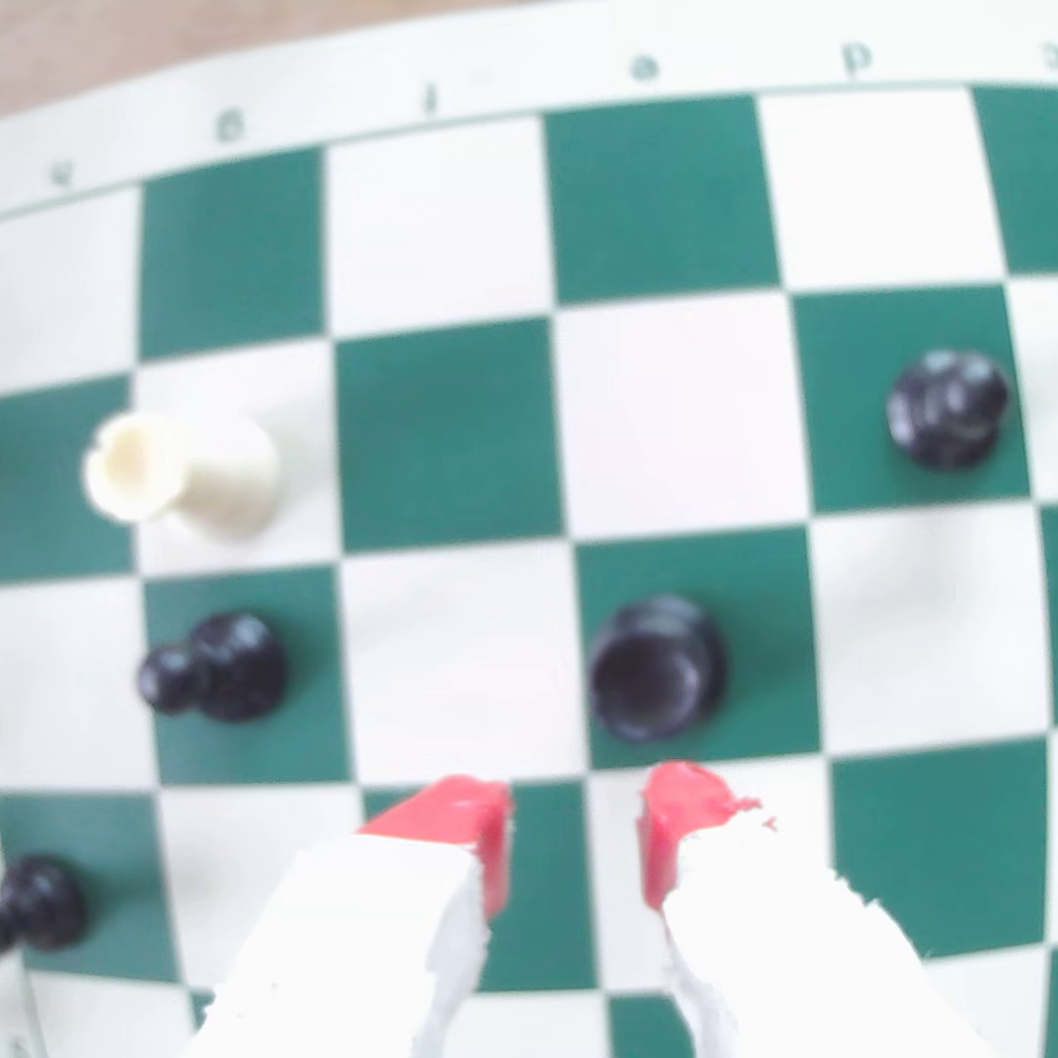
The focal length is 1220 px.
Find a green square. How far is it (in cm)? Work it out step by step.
Location: (658, 170)
Edge pixels: (551, 208), (766, 189)
Span in the image = sqrt((766 - 551)^2 + (208 - 189)^2) = 216 px
Real span ≈ 3.6 cm
Depth = focal length * real span / span in the image = 1220 * 3.6 / 216 = 20.3 cm
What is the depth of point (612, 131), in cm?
19.2
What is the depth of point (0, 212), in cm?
21.1
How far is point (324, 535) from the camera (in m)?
0.197
